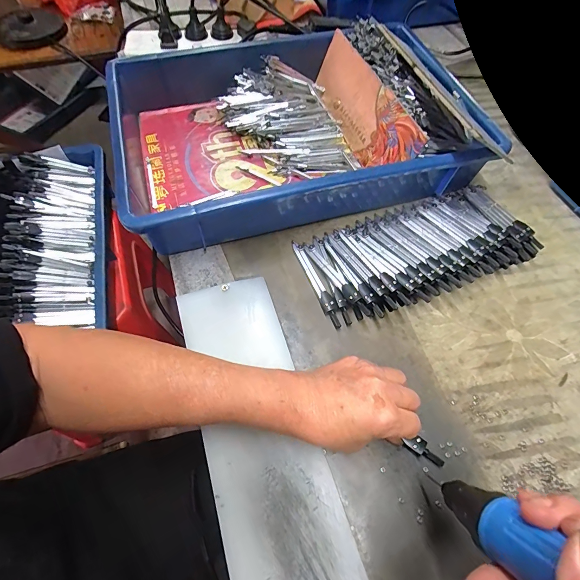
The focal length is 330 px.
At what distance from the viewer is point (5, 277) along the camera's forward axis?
1.397ft

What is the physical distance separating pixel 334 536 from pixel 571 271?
377 mm

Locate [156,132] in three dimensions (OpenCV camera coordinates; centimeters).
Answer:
(-18.4, -21.8, 45.6)

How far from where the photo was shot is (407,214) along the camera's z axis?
393mm

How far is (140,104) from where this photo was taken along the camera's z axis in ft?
1.490

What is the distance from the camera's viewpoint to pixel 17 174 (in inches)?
21.36

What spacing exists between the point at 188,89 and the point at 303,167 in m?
0.210

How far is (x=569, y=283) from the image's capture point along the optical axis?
0.370 meters

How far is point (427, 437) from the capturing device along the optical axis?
0.293m

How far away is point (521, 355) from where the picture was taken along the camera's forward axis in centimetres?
33.1

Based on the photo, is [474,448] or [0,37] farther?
[0,37]

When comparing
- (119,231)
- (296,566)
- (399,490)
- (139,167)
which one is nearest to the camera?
(296,566)

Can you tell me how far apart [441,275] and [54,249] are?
0.517m

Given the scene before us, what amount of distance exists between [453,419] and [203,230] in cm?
30.1

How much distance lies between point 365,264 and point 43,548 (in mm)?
332

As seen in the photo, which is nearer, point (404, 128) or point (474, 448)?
point (474, 448)

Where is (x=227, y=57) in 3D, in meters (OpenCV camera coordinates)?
(-0.085, -0.315, 0.447)

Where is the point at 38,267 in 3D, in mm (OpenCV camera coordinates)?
(-339, -30, 445)

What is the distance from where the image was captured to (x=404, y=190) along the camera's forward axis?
1.351ft

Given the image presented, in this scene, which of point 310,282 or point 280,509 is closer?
point 280,509

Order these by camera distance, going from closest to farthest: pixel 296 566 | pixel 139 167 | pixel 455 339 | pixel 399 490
pixel 296 566 → pixel 399 490 → pixel 455 339 → pixel 139 167

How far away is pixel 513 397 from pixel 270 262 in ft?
0.901

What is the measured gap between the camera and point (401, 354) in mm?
329
